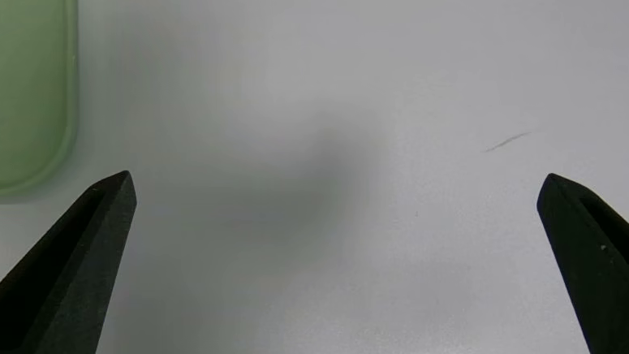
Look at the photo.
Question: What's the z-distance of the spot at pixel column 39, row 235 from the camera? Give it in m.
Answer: I'd say 0.234 m.

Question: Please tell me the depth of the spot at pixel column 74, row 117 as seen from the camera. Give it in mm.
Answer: Maybe 240 mm.

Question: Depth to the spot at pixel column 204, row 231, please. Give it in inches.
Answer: 9.4 in from the camera.

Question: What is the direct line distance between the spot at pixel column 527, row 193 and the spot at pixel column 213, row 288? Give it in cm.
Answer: It's about 15.2 cm.

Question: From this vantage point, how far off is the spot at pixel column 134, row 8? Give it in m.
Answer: Somewhere near 0.248 m.

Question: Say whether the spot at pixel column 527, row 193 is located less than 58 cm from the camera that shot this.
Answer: Yes

